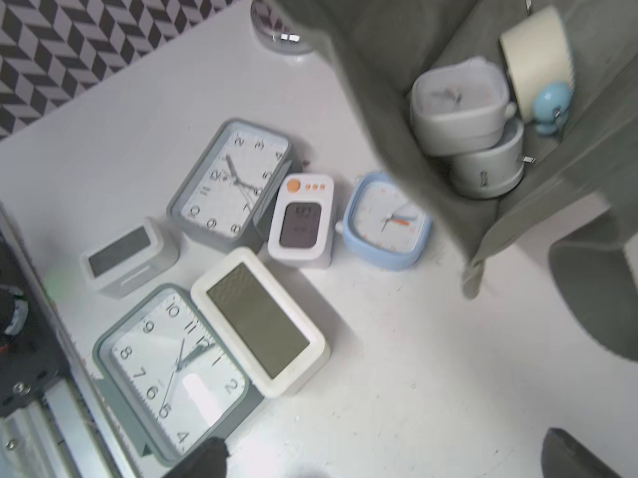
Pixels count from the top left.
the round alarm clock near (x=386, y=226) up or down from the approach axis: Down.
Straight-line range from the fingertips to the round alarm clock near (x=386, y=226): 28.3 cm.
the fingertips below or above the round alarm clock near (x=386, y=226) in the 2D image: Below.
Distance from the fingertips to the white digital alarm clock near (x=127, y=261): 35.1 cm.
